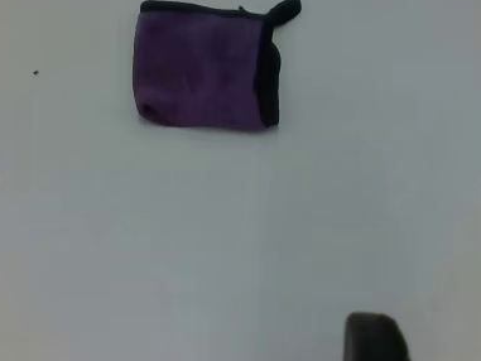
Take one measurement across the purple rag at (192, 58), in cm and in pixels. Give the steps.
Real size ≈ 11.2 cm
Opposite edges: (134, 54), (279, 64)
Size in the image = sqrt((279 - 134)^2 + (64 - 54)^2) = 145 px
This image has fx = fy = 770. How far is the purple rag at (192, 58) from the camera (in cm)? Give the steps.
Distance = focal length * real size / size in the image = 770 * 11.2 / 145 = 59.5 cm
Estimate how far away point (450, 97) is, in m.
0.598
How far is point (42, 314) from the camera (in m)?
0.500
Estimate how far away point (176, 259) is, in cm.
52.3
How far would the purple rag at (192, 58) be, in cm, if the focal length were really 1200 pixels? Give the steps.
Distance = focal length * real size / size in the image = 1200 * 11.2 / 145 = 92.7 cm
